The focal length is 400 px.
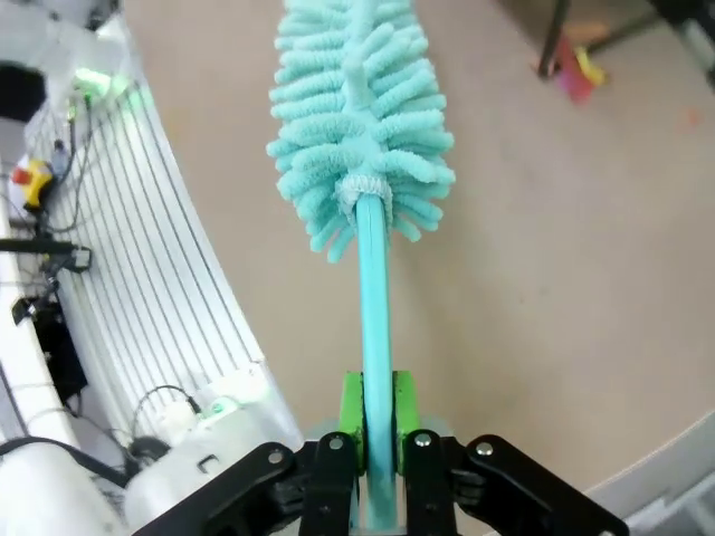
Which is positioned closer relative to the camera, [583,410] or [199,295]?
[583,410]

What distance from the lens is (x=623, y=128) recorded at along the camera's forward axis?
32.0 cm

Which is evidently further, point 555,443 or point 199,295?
point 199,295

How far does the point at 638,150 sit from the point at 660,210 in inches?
2.51

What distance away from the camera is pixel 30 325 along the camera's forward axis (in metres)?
0.61

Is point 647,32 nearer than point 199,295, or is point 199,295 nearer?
point 647,32

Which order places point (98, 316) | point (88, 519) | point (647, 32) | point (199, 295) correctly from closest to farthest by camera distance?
point (88, 519)
point (647, 32)
point (199, 295)
point (98, 316)

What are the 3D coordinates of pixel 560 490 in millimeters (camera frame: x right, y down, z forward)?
(49, 52, 79)

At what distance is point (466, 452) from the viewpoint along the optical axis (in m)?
0.10

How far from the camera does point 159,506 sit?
33.3cm

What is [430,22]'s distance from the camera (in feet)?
1.20

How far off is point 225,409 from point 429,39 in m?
0.56

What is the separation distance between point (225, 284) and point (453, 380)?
1.238ft

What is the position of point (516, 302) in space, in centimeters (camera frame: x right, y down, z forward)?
(15.0, 2.3, 35.6)

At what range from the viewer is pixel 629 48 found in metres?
0.31

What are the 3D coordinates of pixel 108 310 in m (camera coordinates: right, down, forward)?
(-0.465, 0.064, 0.659)

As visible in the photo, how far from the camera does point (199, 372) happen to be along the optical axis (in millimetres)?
603

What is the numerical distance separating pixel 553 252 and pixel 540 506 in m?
0.31

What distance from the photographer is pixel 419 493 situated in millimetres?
84

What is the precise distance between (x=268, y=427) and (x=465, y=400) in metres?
0.31

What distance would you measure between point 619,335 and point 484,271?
0.15m

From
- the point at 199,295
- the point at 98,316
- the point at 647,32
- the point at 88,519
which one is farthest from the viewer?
the point at 98,316

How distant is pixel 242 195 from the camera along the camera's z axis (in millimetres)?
424
